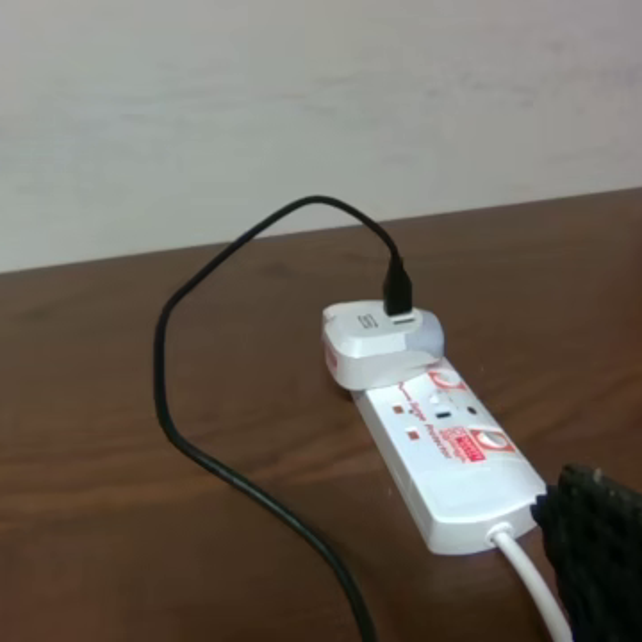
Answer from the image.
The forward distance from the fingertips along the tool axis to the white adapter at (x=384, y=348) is 9 in.
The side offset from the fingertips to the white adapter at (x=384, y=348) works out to 3 in right.
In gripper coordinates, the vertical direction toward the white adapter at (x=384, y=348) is down.
